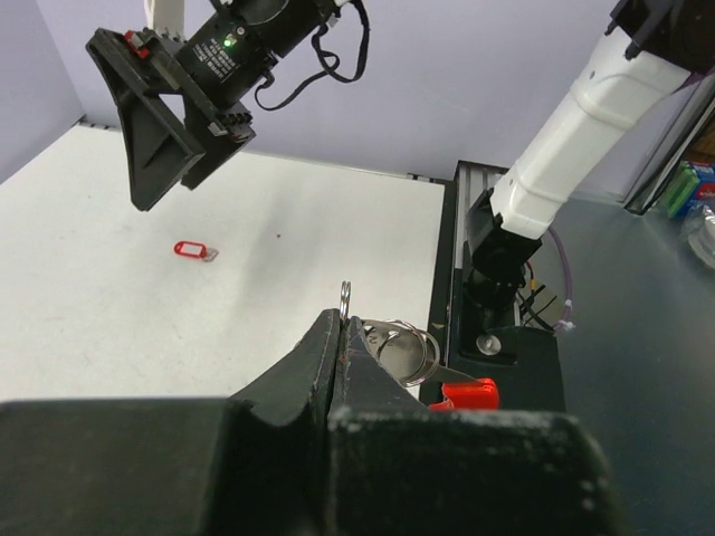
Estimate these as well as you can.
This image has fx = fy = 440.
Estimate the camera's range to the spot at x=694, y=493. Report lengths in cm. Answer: It's 43.7 cm away.
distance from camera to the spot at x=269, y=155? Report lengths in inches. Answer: Roughly 32.8 in from the viewpoint.
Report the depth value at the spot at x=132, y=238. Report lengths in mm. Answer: Estimated at 631 mm.
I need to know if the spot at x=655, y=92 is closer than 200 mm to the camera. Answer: No
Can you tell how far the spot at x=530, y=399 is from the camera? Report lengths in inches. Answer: About 19.5 in from the camera.
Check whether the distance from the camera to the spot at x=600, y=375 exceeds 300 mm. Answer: Yes
